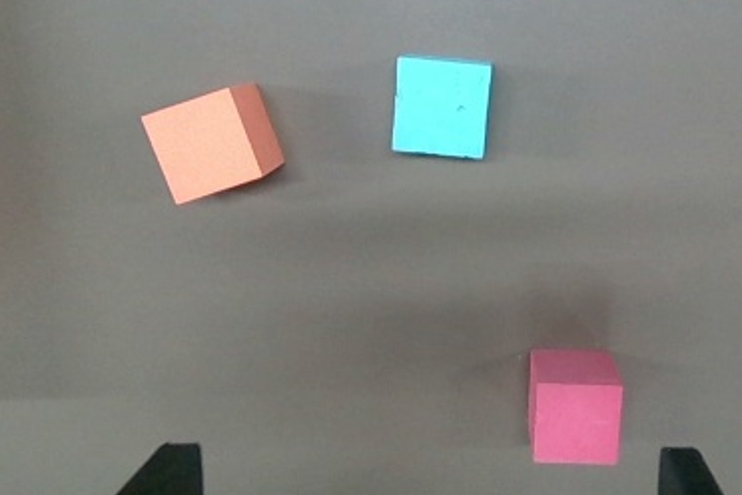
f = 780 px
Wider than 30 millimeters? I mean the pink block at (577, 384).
Yep.
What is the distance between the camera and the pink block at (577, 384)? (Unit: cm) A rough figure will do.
About 52 centimeters.
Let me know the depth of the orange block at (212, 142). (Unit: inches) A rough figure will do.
About 19 inches.
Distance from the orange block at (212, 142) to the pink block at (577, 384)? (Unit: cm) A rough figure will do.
About 29 centimeters.
